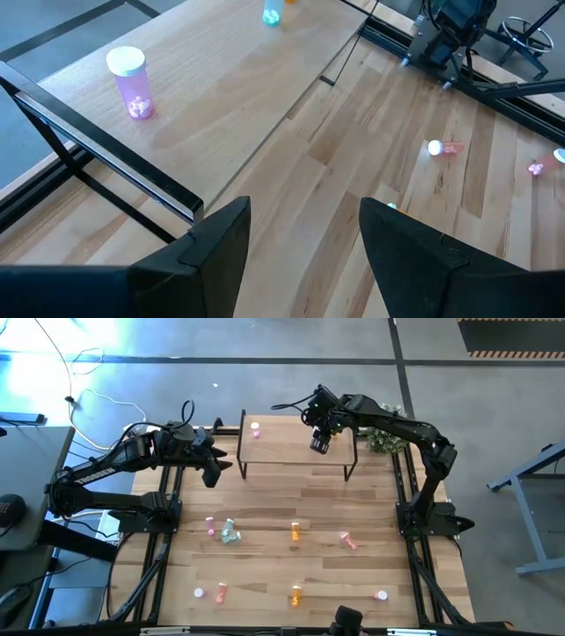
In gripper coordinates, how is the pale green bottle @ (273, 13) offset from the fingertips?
Left by 0.025m, up by 0.108m, forward by 0.304m.
